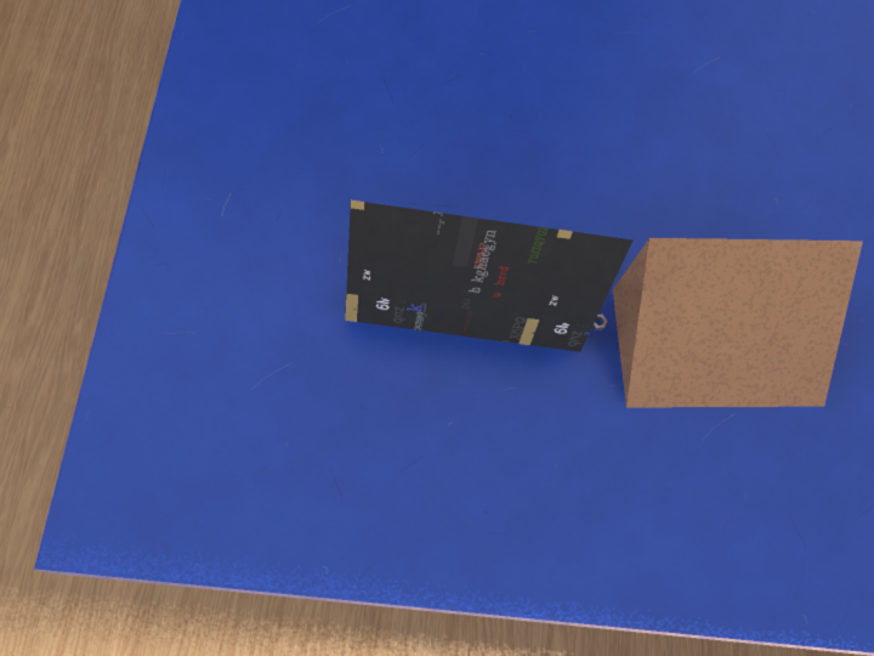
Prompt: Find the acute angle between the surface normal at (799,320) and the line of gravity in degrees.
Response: 43 deg

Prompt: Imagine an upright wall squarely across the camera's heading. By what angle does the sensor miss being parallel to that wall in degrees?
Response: 68 deg

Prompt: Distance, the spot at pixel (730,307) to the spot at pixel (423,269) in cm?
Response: 19.6 centimeters

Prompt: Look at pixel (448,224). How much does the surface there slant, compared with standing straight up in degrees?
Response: 13 deg

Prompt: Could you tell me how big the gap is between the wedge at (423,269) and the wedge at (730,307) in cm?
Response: 2.3 centimeters

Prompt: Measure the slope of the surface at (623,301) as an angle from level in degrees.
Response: 90 deg

